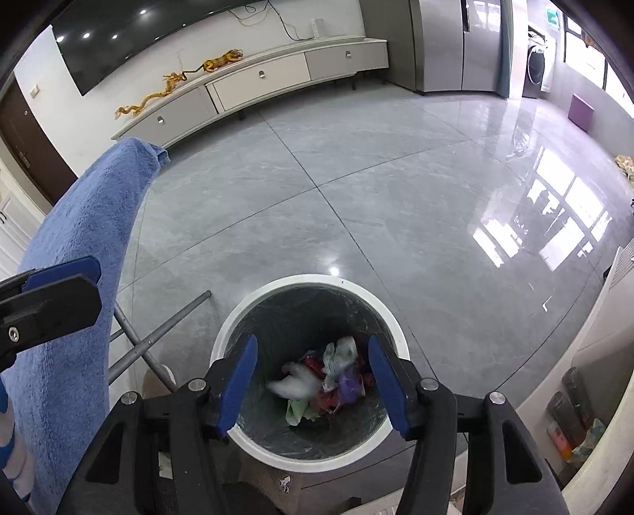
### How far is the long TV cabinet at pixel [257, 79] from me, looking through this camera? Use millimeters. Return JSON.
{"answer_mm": 1050}

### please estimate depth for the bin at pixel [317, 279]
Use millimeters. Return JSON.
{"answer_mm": 325}

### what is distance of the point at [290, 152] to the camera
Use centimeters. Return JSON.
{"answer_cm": 96.9}

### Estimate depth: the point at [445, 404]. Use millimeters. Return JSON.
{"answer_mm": 62}

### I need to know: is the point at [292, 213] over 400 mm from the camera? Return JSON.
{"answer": true}

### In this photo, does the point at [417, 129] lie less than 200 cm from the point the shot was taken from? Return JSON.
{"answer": true}

